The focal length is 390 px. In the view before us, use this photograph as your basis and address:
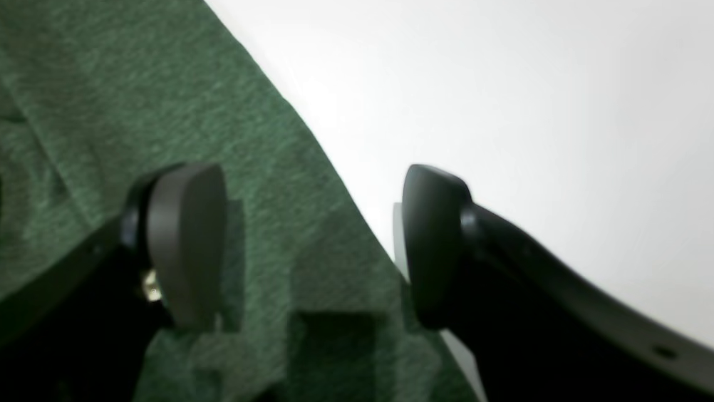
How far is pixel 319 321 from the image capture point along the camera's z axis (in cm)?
13.3

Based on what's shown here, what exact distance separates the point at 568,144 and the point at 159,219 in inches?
6.00

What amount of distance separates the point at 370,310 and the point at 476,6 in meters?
0.130

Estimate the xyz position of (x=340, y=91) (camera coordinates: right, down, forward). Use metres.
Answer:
(-0.007, -0.044, 0.159)

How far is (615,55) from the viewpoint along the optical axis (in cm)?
16.7

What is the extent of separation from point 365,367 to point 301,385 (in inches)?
0.89

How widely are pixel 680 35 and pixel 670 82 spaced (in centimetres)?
2.1

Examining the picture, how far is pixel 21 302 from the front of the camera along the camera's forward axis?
59 millimetres

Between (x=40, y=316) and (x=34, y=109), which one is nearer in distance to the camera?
(x=40, y=316)

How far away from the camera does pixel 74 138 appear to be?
0.136 metres

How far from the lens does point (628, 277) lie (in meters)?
0.159

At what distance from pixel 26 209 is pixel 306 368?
11.5 centimetres

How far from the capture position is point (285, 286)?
137mm

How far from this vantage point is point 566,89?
0.164m

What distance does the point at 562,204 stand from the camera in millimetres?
160

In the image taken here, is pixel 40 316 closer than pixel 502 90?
Yes

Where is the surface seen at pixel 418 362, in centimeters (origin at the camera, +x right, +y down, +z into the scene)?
(2.1, 5.5, 13.3)

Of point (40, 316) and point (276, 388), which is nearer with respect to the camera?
point (40, 316)

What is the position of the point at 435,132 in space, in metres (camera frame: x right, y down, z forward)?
(0.031, -0.027, 0.160)

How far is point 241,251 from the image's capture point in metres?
0.140

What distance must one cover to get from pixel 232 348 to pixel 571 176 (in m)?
0.145
